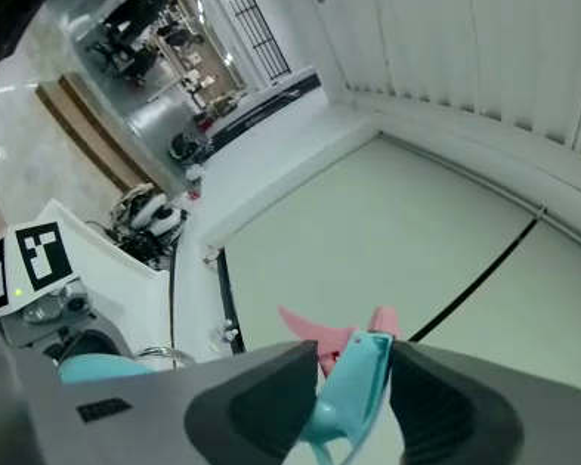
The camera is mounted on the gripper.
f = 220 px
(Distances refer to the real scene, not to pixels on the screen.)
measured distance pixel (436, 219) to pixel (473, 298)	0.6 m
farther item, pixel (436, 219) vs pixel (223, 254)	Pixel (223, 254)
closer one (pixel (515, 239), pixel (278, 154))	Pixel (515, 239)
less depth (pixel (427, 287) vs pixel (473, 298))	Pixel (473, 298)
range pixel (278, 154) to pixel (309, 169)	0.6 m
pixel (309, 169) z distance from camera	2.3 m
